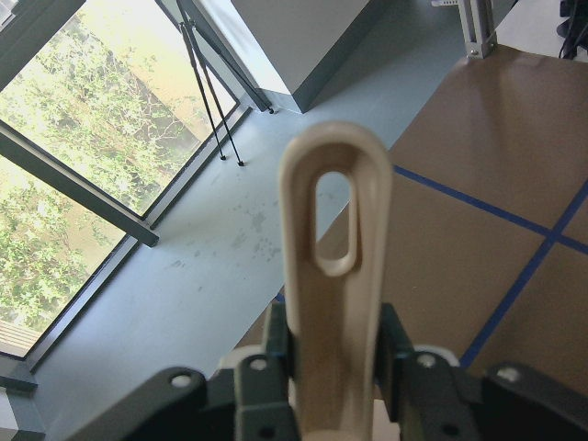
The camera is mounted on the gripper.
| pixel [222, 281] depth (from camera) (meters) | 1.65 |
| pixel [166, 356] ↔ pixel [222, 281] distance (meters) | 0.34 |
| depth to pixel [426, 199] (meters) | 0.55 |
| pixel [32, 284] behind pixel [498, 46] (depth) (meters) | 1.23 |
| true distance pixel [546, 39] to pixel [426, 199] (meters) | 0.36 |
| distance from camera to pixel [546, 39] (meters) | 0.67 |
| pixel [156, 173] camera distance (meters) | 1.99 |
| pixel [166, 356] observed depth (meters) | 1.60 |
